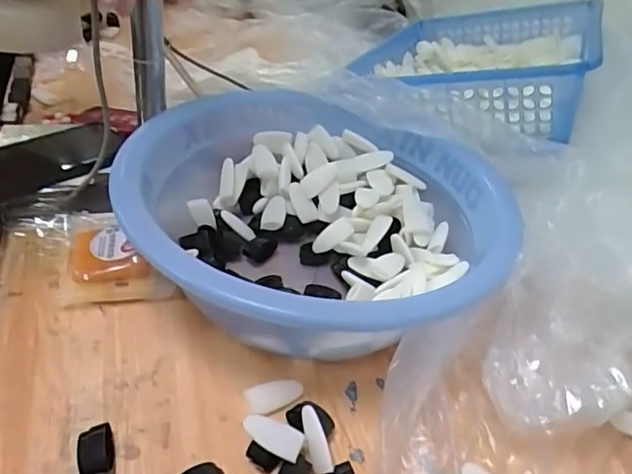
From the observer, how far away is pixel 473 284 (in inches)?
15.25

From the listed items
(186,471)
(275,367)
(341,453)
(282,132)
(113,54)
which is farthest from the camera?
(113,54)

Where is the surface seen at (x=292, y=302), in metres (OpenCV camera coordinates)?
(-0.015, 0.042, 0.345)

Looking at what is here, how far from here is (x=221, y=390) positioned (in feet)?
1.36

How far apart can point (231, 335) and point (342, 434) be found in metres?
0.12

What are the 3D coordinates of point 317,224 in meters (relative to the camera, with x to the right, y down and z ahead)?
(0.002, -0.013, 0.569)

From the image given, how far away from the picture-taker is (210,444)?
0.38 meters

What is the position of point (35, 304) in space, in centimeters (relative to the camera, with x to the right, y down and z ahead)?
(-23.5, 5.7, 46.2)

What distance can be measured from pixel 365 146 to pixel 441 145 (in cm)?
8.6

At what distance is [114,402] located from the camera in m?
0.40

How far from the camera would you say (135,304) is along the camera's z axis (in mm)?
477

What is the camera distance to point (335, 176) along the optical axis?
0.57 meters

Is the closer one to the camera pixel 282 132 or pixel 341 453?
pixel 341 453

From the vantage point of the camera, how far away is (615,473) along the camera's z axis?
1.314 feet

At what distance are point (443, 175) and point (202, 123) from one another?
10.33 inches

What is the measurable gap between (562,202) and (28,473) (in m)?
0.42

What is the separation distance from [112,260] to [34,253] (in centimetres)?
10.3

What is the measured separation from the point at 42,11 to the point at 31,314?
263mm

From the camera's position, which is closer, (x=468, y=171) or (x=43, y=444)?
(x=43, y=444)

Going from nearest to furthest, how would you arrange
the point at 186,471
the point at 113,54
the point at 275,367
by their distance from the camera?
1. the point at 186,471
2. the point at 275,367
3. the point at 113,54

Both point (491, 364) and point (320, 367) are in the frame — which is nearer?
point (491, 364)

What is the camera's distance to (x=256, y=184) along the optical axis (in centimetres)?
59.8

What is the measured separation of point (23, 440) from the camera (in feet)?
1.21
